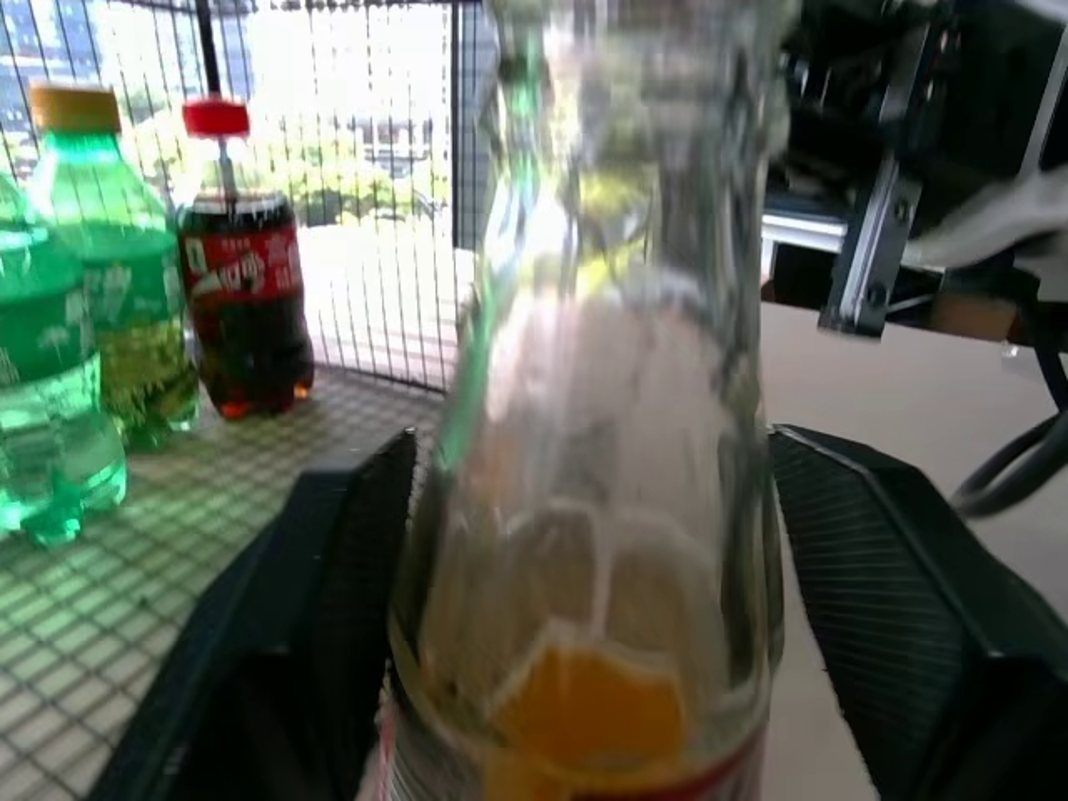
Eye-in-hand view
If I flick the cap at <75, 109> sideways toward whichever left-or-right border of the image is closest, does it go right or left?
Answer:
left
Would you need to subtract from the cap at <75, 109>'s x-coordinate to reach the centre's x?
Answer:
no
